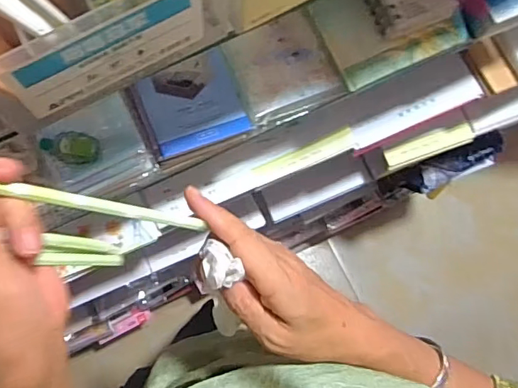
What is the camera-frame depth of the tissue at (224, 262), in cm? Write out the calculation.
Opposite edges: (212, 238), (212, 291)
Real size across the view ≈ 3.2 cm
Apparent size = 291 − 238 = 53 px
Focal length ≈ 500 px
Distance from the camera = focal length × real size / apparent size = 500 × 3.2 / 53 = 30.2 cm
